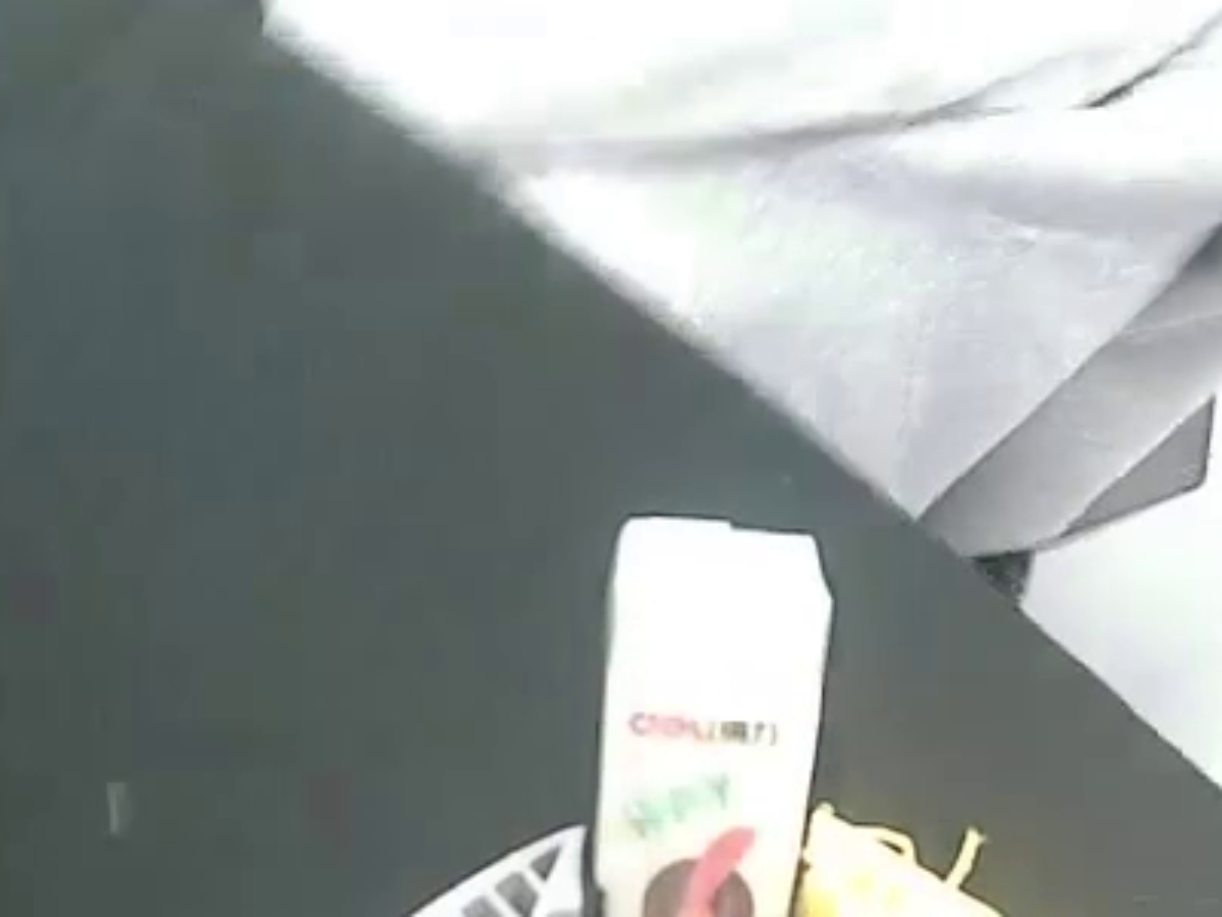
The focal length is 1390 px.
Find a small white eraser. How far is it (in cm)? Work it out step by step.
Location: (707, 771)
Edge pixels: (586, 862), (796, 882)
Span in pixels = √((796 - 586)² + (882 - 862)²) = 211 px
True span ≈ 1.7 cm
Distance from the camera = focal length × true span / span in pixels = 1390 × 1.7 / 211 = 11.2 cm
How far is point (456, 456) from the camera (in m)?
0.377
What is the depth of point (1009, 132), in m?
0.450
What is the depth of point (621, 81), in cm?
43.4
